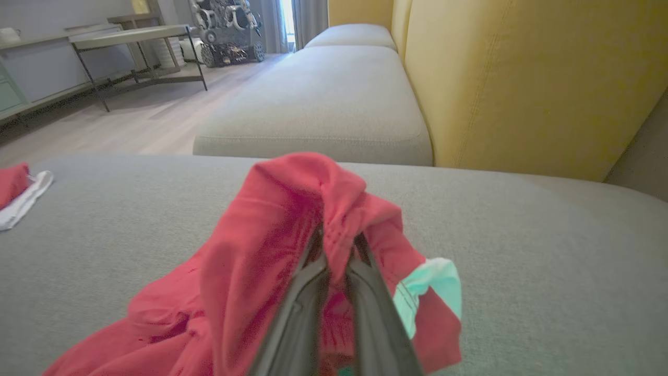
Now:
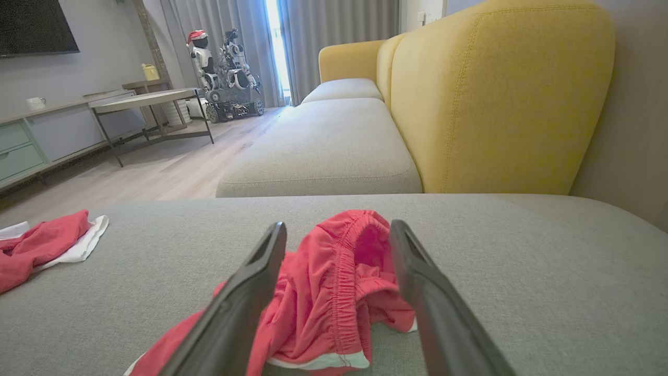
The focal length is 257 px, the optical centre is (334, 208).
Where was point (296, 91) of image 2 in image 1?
[301, 35]
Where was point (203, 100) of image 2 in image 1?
[198, 40]
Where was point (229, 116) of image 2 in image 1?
[226, 60]
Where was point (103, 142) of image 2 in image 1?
[87, 83]
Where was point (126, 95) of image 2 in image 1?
[111, 30]
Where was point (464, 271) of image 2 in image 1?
[486, 287]
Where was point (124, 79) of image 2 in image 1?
[111, 12]
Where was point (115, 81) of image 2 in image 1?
[101, 15]
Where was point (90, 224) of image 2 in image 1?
[29, 181]
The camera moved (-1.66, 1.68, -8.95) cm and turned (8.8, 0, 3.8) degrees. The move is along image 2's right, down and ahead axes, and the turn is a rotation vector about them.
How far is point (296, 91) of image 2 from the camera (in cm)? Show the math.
Same point in image 1: (301, 35)
Lens distortion: small
Corrected for the turn = (301, 35) rotated by (-8.8, 0, -3.8) degrees = (295, 90)
Disparity in x = 295 − 296 = -1 px, too small to triangulate
Depth ≈ 360.0 cm
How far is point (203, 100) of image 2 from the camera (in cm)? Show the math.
Same point in image 1: (198, 40)
Lens distortion: small
Corrected for the turn = (198, 40) rotated by (-8.8, 0, -3.8) degrees = (200, 100)
Disparity in x = 200 − 203 = -3 px, too small to triangulate
Depth ≈ 324.6 cm
